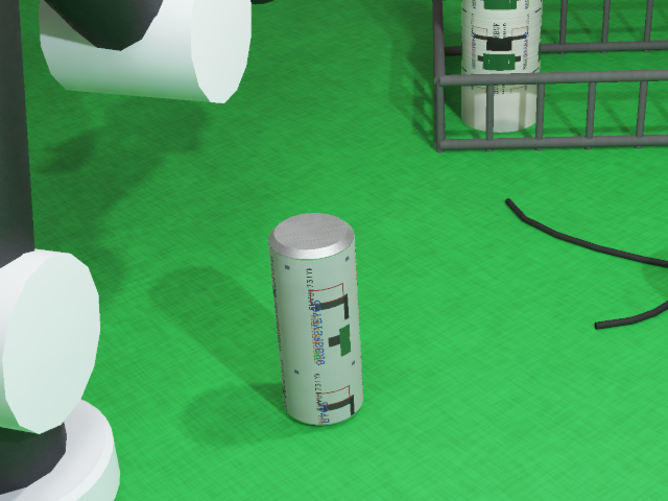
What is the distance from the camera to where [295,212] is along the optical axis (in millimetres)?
1003

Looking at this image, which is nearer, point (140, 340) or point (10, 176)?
point (10, 176)

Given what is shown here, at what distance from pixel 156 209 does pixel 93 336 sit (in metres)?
0.363

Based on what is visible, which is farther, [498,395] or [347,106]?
[347,106]

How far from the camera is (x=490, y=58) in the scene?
42.65 inches

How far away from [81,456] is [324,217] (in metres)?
0.205

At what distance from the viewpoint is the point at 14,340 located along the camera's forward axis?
591 millimetres

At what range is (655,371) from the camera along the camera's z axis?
782 mm

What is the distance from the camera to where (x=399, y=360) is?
0.808 metres

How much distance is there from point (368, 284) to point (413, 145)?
0.249m

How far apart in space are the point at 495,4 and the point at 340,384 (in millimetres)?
470

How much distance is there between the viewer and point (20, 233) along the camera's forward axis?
0.613 meters

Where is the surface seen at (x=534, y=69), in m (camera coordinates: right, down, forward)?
(0.192, -0.173, 1.101)

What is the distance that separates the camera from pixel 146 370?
0.815 m

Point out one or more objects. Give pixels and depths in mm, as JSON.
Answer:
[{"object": "can", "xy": [317, 317], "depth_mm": 703}]

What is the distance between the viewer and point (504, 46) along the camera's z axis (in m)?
1.074

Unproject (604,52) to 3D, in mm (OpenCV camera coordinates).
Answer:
(301, -220, 1278)
